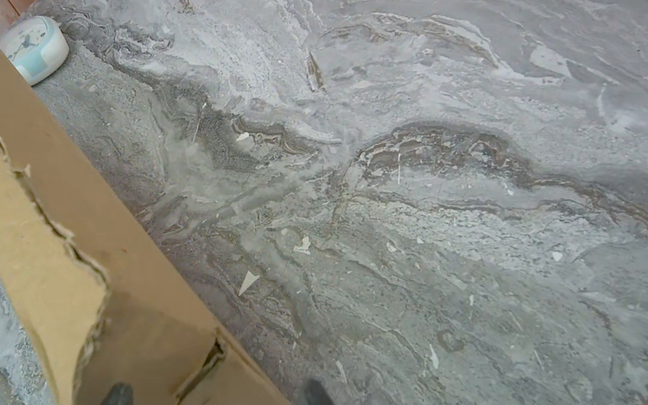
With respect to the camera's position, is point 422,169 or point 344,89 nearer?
point 422,169

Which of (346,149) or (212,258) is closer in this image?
(212,258)

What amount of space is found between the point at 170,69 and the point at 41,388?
0.317 m

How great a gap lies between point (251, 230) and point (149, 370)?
8.50 inches

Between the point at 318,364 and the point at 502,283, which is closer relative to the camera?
the point at 318,364

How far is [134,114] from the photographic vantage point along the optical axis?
39.9cm

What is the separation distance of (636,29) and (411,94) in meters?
0.169

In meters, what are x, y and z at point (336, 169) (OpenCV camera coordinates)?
(0.006, -0.026, 0.347)

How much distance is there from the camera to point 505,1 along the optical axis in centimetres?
42.0

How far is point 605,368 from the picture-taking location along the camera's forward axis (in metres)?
0.275

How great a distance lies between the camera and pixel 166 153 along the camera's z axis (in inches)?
14.55

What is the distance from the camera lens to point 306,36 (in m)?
0.429

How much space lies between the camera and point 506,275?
30.0 cm

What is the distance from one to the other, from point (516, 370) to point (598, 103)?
198 millimetres

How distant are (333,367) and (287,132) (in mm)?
186

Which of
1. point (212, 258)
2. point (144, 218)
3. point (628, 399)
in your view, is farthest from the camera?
point (144, 218)

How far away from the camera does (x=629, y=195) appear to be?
322 millimetres

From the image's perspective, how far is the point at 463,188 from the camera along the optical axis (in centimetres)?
33.2

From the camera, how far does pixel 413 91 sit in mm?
379

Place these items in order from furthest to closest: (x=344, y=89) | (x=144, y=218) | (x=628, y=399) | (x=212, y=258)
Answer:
(x=344, y=89) > (x=144, y=218) > (x=212, y=258) > (x=628, y=399)

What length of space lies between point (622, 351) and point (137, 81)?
441 millimetres

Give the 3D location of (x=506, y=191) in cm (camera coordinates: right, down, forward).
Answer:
(12.0, -0.9, 32.8)

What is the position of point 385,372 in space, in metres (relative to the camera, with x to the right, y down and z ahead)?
(0.032, 0.096, 0.275)
